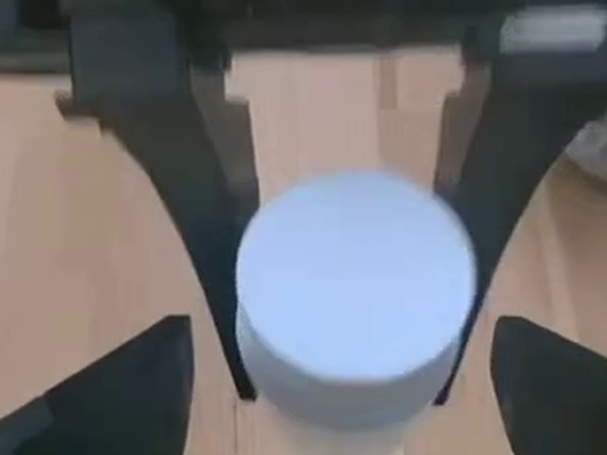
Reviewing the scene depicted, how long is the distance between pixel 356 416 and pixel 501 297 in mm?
242

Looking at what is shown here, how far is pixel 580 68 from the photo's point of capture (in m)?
0.119

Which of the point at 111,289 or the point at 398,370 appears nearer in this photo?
the point at 398,370

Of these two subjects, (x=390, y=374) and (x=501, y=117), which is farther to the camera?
(x=501, y=117)

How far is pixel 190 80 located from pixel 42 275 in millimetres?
201

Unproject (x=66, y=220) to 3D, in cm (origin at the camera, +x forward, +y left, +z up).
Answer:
(30.6, 11.5, 0.3)

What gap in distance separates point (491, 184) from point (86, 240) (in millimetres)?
223

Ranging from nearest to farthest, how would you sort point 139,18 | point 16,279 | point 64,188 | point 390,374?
point 390,374 < point 139,18 < point 16,279 < point 64,188

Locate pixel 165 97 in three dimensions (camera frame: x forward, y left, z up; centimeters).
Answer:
(12.5, 2.7, 2.5)

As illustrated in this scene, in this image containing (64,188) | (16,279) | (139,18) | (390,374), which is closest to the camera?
(390,374)

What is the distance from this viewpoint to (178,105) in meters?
0.126

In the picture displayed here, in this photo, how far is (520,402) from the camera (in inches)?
3.80

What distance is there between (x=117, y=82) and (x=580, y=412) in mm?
97

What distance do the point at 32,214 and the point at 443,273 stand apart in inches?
10.06

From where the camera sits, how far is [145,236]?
30.9 cm

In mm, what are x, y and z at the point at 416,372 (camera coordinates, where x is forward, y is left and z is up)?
(94, -16, -21)

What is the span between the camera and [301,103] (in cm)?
36.3

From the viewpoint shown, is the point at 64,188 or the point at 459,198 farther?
the point at 64,188

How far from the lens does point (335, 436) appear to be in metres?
0.105

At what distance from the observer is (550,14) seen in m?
0.124

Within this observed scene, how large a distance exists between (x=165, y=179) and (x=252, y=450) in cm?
16.9

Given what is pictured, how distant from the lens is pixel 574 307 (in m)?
0.327

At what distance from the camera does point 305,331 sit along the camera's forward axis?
9.6 centimetres
